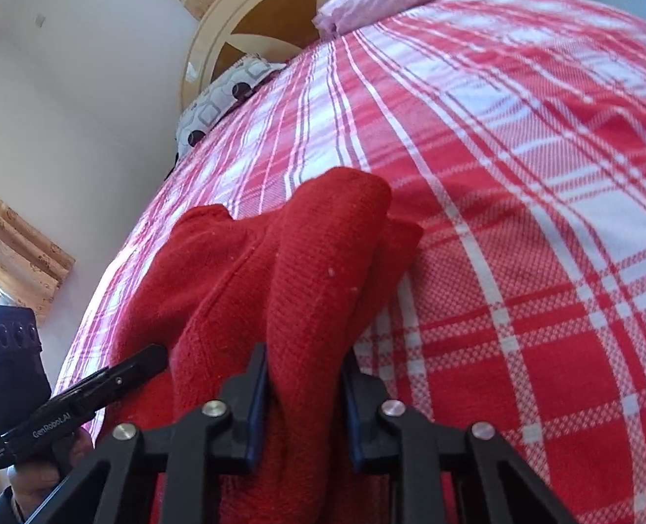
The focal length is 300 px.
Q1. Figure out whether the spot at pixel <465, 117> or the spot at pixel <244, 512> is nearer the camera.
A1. The spot at pixel <244, 512>.

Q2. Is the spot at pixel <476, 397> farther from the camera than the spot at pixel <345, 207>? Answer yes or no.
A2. No

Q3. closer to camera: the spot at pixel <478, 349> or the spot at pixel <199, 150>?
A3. The spot at pixel <478, 349> is closer.

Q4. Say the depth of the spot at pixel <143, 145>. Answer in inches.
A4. Close to 67.7 in.

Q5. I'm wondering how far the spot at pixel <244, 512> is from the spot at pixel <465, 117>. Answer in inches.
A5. ~11.0 in

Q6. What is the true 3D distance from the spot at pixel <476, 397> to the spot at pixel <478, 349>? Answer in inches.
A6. Somewhere around 0.8 in.

